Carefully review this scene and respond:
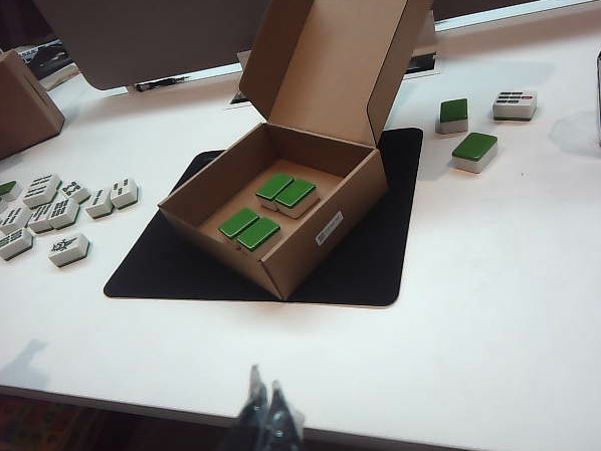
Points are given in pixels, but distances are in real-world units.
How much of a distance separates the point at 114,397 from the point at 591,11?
0.83 m

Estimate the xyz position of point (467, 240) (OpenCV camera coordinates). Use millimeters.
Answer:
(164, 15, 446)

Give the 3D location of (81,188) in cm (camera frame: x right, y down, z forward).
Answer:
(-35.2, -6.0, 74.7)

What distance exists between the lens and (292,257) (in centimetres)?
44.8

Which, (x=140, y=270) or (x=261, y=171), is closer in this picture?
(x=140, y=270)

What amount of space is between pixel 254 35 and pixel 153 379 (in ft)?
2.23

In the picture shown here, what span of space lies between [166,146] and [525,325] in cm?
65.2

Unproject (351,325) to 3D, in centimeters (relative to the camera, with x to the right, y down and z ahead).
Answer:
(4.6, 9.2, 41.8)

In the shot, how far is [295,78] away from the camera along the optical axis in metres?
0.61

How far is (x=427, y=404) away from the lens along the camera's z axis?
346mm

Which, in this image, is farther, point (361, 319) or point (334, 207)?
point (334, 207)

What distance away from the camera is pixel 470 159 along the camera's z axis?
50.2 cm

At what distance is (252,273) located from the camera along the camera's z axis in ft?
1.53

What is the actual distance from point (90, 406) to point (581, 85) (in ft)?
2.19

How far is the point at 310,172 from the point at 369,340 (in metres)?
0.27

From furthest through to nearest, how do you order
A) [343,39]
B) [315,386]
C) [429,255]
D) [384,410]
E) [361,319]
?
[343,39] > [429,255] > [361,319] > [315,386] > [384,410]

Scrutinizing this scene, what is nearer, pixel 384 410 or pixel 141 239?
pixel 384 410

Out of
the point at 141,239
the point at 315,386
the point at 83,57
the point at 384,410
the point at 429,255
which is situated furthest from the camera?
the point at 83,57

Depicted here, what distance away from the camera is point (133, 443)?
1.26 m

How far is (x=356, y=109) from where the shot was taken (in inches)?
21.12

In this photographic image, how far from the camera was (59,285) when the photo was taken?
0.61 meters

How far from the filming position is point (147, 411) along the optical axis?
1.423 ft

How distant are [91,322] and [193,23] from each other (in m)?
0.62
